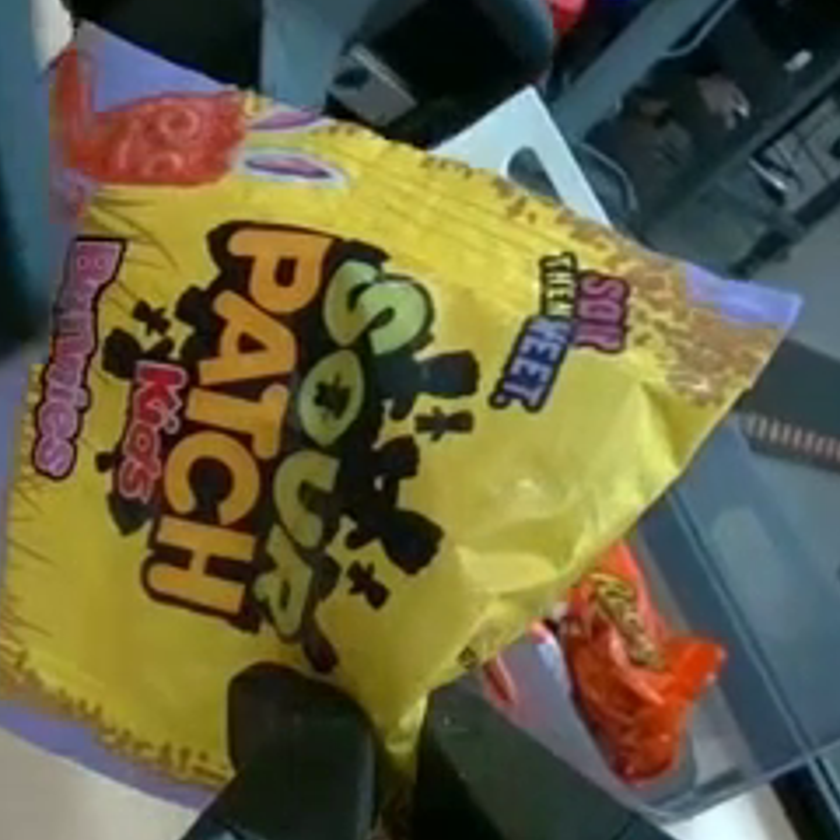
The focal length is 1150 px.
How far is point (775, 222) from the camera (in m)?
3.569
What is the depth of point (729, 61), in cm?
306.2
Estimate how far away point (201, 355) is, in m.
0.105
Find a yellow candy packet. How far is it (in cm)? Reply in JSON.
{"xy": [302, 407], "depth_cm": 10.2}
